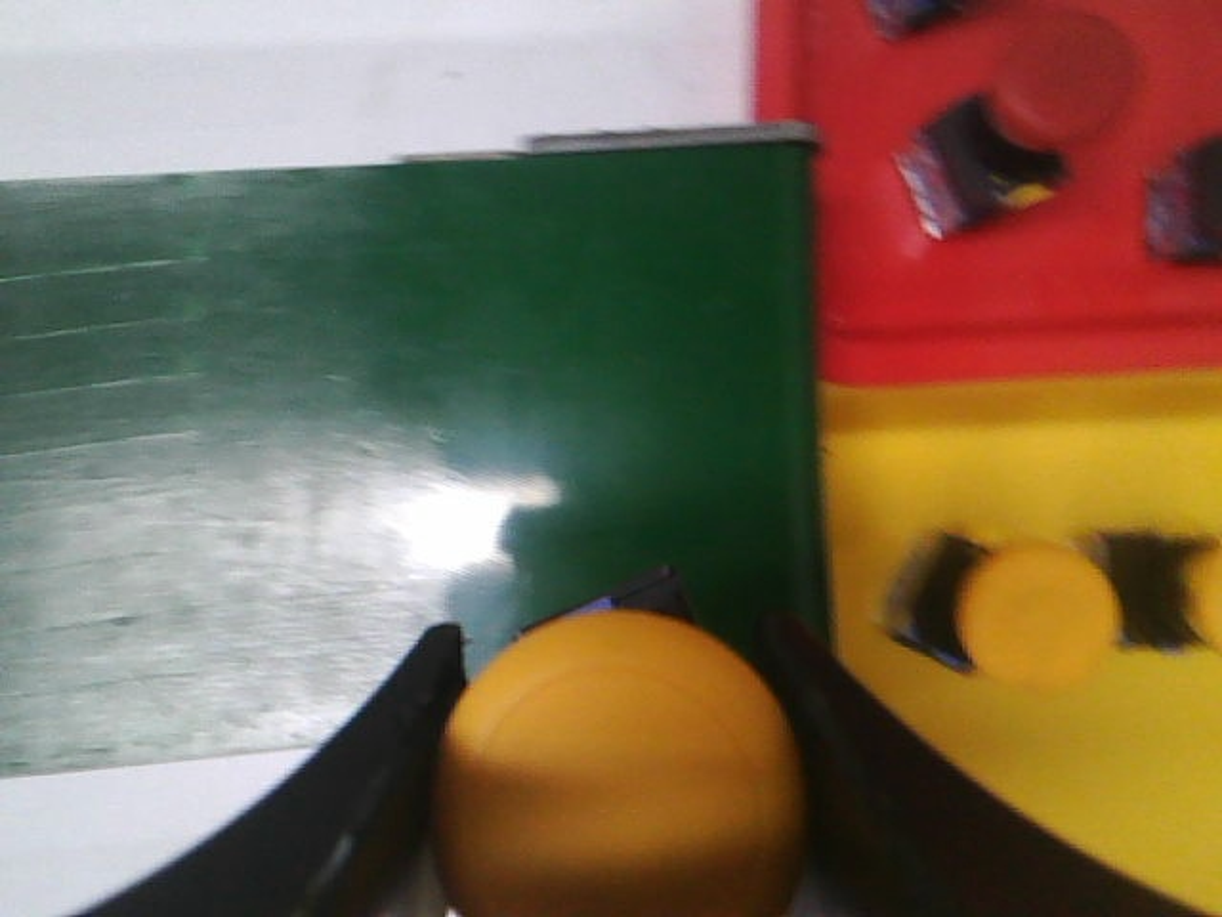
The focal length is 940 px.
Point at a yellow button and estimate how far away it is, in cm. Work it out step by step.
Position in the image: (1037, 616)
Opposite edges: (957, 615), (1119, 615)
Size in the image = 1119 - 957 = 162 px
Real size ≈ 3.9 cm
Depth = focal length × real size / size in the image = 940 × 3.9 / 162 = 22.6 cm
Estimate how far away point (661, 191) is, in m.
0.25
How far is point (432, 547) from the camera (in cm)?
23.5
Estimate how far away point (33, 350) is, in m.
0.24
